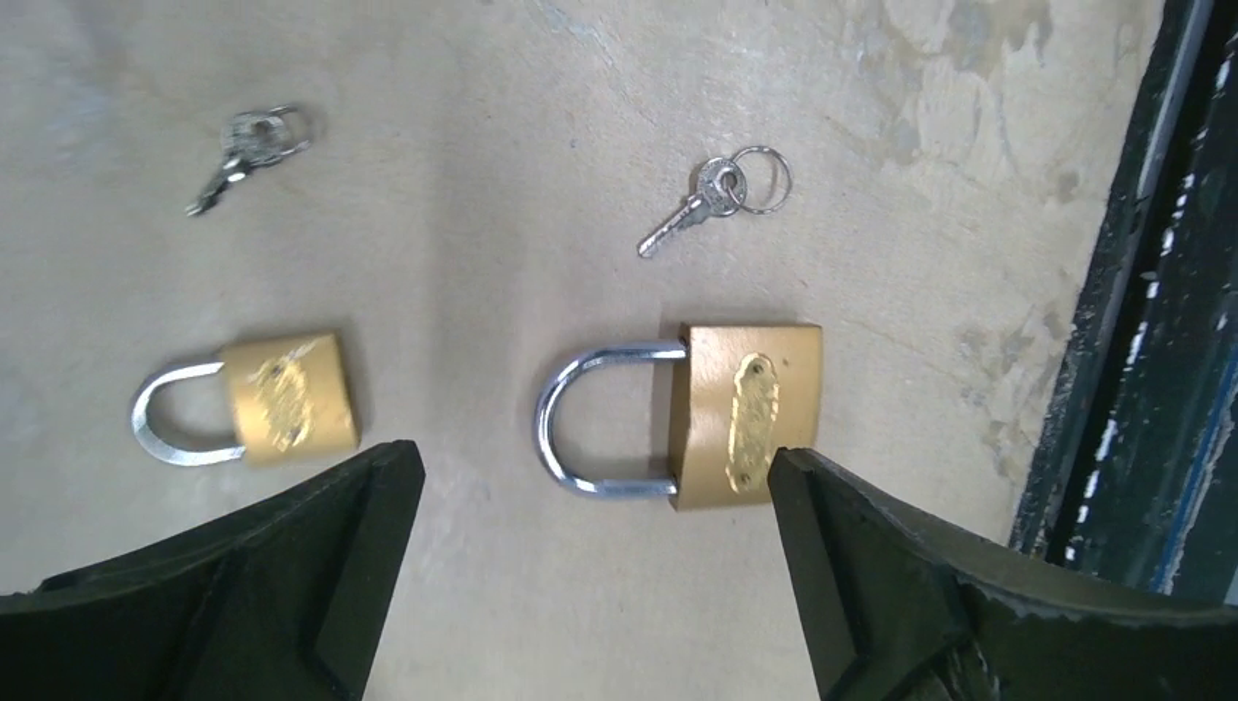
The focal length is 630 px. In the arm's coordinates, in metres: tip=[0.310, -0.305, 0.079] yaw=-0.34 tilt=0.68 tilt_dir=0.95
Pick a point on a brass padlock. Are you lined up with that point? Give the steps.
Brass padlock: pixel (745, 414)
Where the gripper would land if lowered vertically: (560, 389)
Error right in the picture: about 0.063 m
Error up in the picture: about -0.010 m
Picture right, in the arm's axes = (cos(yaw), sin(yaw)) = (cos(-0.34), sin(-0.34)) = (0.943, -0.333)
Picture up, in the arm's axes = (-sin(yaw), cos(yaw)) = (0.333, 0.943)
Move = error right * picture right + error up * picture up = 0.063 * (0.943, -0.333) + (-0.010) * (0.333, 0.943) = (0.056, -0.030) m
New position = tip + move = (0.310, -0.305) + (0.056, -0.030) = (0.366, -0.335) m
Length of the move = sqrt(0.056^2 + (-0.030)^2) = 0.064 m
Lined up (within 0.02 m)? 0.064 >= 0.02, so no
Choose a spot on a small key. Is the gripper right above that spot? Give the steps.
Small key: pixel (713, 197)
Where the gripper would land if lowered vertically: (560, 389)
Error right in the picture: about 0.052 m
Error up in the picture: about 0.063 m
Picture right, in the arm's axes = (cos(yaw), sin(yaw)) = (cos(-0.34), sin(-0.34)) = (0.943, -0.333)
Picture up, in the arm's axes = (-sin(yaw), cos(yaw)) = (0.333, 0.943)
Move = error right * picture right + error up * picture up = 0.052 * (0.943, -0.333) + 0.063 * (0.333, 0.943) = (0.070, 0.042) m
New position = tip + move = (0.310, -0.305) + (0.070, 0.042) = (0.380, -0.263) m
Length of the move = sqrt(0.070^2 + 0.042^2) = 0.082 m
Lined up (within 0.02 m)? 0.082 >= 0.02, so no
